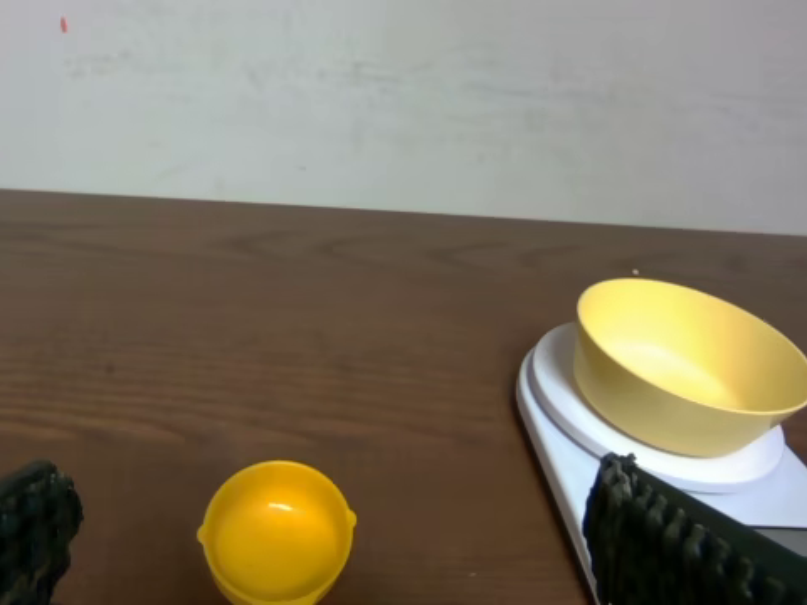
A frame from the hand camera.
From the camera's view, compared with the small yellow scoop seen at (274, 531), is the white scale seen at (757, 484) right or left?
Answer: Right
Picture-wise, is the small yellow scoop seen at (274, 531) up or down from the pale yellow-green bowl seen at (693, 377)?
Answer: Down
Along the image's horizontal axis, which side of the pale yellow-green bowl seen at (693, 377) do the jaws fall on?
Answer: Left
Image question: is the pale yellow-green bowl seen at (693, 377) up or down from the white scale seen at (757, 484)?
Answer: Up
